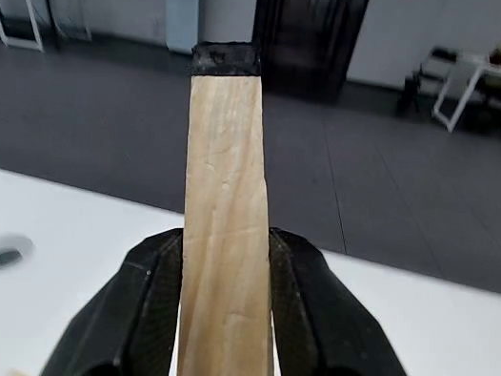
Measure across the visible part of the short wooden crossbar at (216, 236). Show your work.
Real span ≈ 2.7 cm
Edge pixels: (184, 236), (268, 236)
Apparent span = 268 − 184 = 84 px
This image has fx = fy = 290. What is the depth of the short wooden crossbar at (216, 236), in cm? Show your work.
Depth = focal length × real span / apparent span = 290 × 2.7 / 84 = 9.3 cm
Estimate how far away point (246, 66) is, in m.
0.110
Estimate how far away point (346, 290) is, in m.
0.066
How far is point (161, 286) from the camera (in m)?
0.072
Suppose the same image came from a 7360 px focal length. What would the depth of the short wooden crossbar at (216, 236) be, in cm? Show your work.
Depth = focal length × real span / apparent span = 7360 × 2.7 / 84 = 236.6 cm
